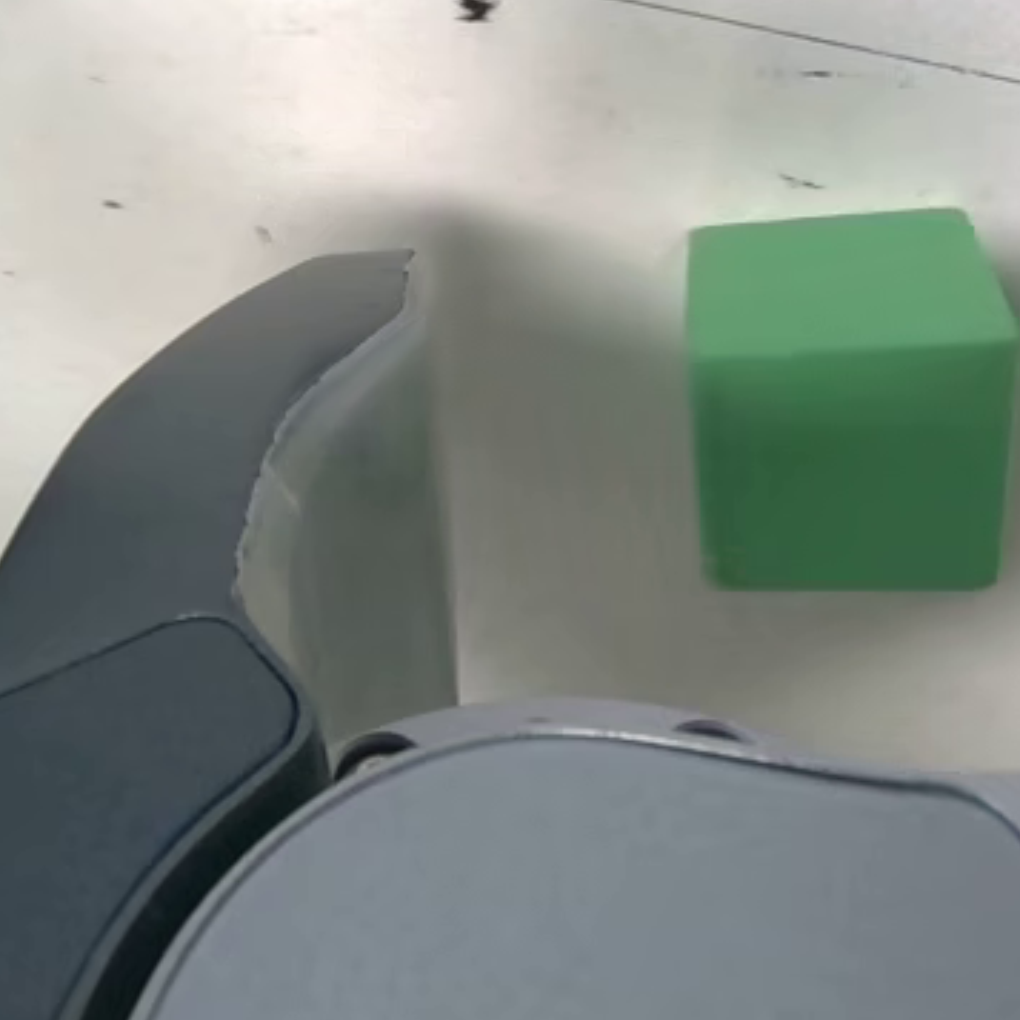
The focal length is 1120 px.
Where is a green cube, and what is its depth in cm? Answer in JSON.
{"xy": [847, 335], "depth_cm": 14.0}
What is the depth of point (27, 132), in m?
0.192
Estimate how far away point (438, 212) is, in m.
0.183
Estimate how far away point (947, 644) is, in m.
0.206
